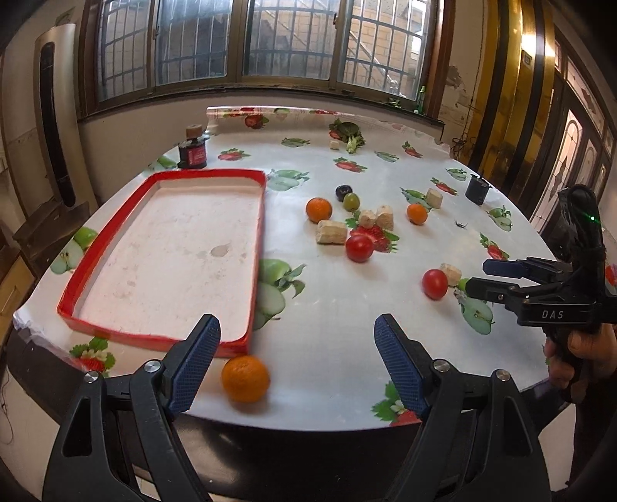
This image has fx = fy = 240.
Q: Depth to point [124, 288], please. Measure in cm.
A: 20.9 centimetres.
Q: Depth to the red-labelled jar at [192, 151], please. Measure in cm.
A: 40.6 centimetres.
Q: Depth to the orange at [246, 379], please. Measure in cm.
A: 14.0 centimetres.
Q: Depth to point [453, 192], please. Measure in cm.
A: 48.3 centimetres.
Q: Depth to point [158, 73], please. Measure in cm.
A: 113.1 centimetres.
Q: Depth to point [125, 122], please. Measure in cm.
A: 119.9 centimetres.
